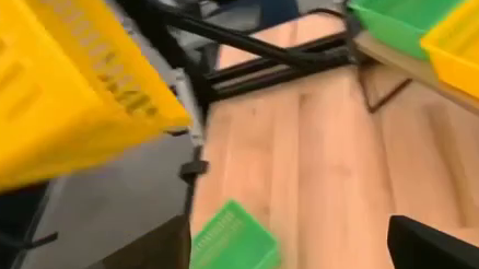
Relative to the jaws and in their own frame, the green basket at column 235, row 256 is forty-eight millimetres left, two hundred sixty millimetres down and three hundred sixty-two millimetres forward.
